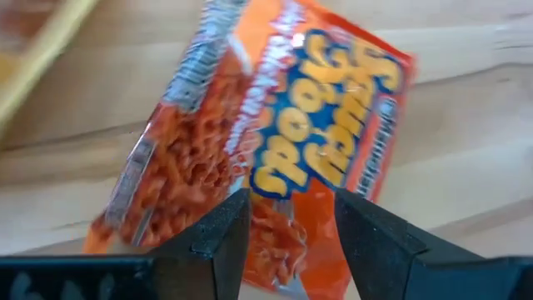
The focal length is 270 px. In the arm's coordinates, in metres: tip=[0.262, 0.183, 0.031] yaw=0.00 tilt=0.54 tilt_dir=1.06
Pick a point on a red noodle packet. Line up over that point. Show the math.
Red noodle packet: at (275, 132)
Where the gripper would land: (293, 199)
Offset right in the image ≈ -0.008 m
Offset up in the image ≈ 0.027 m
Image right, in the arm's axes = (cos(yaw), sin(yaw)) = (cos(0.00), sin(0.00)) = (1.000, 0.000)
Image up, in the arm's axes = (-sin(yaw), cos(yaw)) = (0.000, 1.000)
Move = offset right × image right + offset up × image up = -0.008 × (1.000, 0.000) + 0.027 × (0.000, 1.000) = (-0.008, 0.027) m
New position = tip + move = (0.262, 0.183) + (-0.008, 0.027) = (0.254, 0.210) m
Length of the move = √((-0.008)² + 0.027²) = 0.028 m
Lined up to begin with (within 0.02 m)? 0.028 ≥ 0.02, so no
